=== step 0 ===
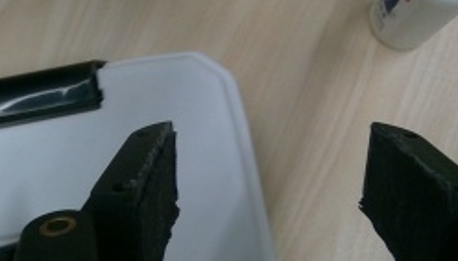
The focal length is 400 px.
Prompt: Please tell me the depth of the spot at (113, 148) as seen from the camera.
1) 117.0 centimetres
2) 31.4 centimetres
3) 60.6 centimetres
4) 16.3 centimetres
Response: 4

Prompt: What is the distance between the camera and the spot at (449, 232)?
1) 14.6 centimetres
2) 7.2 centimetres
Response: 2

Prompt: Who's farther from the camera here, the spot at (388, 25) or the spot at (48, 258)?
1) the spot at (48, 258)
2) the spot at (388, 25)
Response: 2

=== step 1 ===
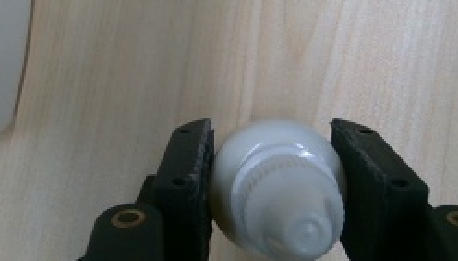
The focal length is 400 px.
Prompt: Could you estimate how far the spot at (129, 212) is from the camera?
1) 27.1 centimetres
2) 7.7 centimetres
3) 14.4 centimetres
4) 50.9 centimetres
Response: 2

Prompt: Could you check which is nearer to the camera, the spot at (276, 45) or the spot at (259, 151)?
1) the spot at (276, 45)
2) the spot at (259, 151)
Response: 2

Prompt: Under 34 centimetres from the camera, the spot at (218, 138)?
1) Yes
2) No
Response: 1

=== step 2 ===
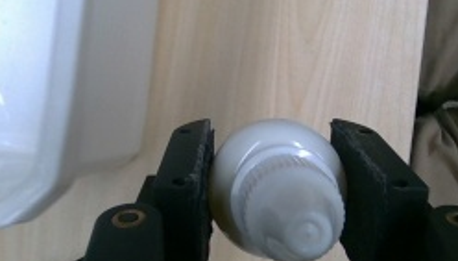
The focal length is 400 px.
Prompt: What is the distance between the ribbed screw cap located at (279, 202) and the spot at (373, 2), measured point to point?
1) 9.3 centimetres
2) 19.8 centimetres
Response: 2

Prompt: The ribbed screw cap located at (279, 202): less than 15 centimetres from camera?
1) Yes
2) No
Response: 1

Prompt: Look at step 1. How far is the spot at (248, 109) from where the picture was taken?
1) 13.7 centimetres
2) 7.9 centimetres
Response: 1

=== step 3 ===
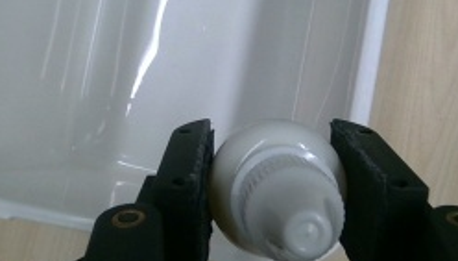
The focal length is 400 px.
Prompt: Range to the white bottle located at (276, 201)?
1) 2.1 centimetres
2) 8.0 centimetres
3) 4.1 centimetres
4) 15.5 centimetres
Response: 2

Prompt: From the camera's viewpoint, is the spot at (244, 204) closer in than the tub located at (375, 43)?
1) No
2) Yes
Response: 2

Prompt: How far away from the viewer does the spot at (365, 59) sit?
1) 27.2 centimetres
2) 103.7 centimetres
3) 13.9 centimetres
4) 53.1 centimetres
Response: 3

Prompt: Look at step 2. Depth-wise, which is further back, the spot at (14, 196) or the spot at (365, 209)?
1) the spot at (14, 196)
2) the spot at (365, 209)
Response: 1

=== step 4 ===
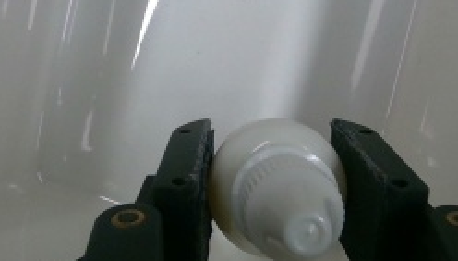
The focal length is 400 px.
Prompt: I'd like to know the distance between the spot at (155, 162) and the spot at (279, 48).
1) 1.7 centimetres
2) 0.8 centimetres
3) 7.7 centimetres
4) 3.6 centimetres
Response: 3

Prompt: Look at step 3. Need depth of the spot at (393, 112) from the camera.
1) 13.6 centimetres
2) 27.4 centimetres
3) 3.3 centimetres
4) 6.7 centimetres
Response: 2

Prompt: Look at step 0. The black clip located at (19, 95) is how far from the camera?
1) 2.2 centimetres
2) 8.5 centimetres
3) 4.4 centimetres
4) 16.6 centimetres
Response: 4

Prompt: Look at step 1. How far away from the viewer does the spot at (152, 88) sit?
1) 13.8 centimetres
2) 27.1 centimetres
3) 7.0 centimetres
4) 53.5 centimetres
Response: 1

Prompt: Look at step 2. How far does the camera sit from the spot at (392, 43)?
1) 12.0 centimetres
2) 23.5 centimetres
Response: 2

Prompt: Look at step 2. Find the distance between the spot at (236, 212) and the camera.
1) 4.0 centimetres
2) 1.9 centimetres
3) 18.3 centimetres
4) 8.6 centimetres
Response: 4

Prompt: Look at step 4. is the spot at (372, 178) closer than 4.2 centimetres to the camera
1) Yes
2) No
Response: 2

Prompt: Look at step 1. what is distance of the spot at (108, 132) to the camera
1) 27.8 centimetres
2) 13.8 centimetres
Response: 2

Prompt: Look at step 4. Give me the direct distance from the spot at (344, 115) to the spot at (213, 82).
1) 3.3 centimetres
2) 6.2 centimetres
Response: 2

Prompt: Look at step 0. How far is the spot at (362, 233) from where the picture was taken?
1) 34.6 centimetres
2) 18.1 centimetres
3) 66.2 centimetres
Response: 2

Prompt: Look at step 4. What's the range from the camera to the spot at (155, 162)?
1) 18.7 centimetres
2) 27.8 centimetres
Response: 1

